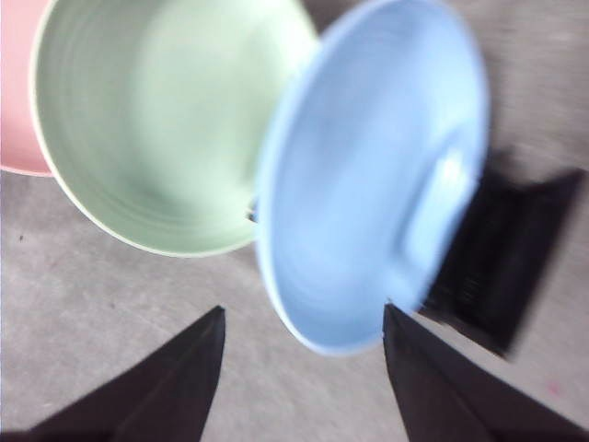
To line the gripper up with the blue plate at (375,154), it needs to move 1.7 inches to the right.
Relative to the end effector, the pink plate at (21,156) falls on the left.
In the camera picture, the vertical way to aim at the blue plate at (375,154) is up.
Ignoring sideways offset, the blue plate at (375,154) is ahead of the fingertips along the gripper's pointing direction by 5.7 inches.
